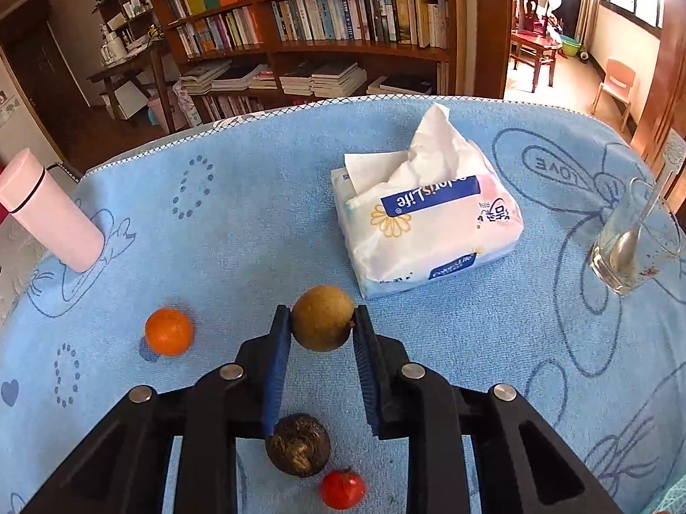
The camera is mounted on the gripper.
**Question:** Let me know the depth of the dark brown fruit at column 299, row 445. (in cm) A rough figure will do.
**Answer:** 14 cm

**Question:** Work out which of the red cherry tomato at column 343, row 489 and the tissue pack at column 426, row 222 is closer to the camera.
**Answer:** the red cherry tomato

**Question:** Could a parallel gripper set to 1.4 cm close around the small tan round fruit at column 323, row 318? Reply YES or NO.
**Answer:** NO

